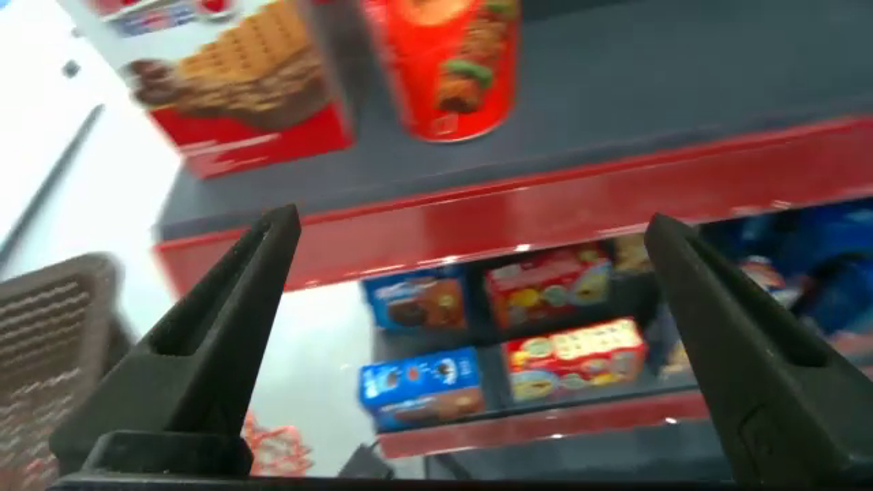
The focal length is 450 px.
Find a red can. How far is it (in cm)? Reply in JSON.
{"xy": [446, 40], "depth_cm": 20.3}
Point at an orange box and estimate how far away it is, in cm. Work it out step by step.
Pixel: (562, 362)
Edge pixels: (509, 373), (646, 346)
Apparent span = √((646 − 509)² + (373 − 346)²) = 140 px
True span ≈ 15.5 cm
Distance = focal length × true span ÷ apparent span = 450 × 15.5 ÷ 140 = 49.8 cm
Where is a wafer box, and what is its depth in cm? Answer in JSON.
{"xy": [240, 68], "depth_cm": 21.4}
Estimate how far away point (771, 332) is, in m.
0.09
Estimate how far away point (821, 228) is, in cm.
49.0
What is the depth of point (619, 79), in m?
0.26
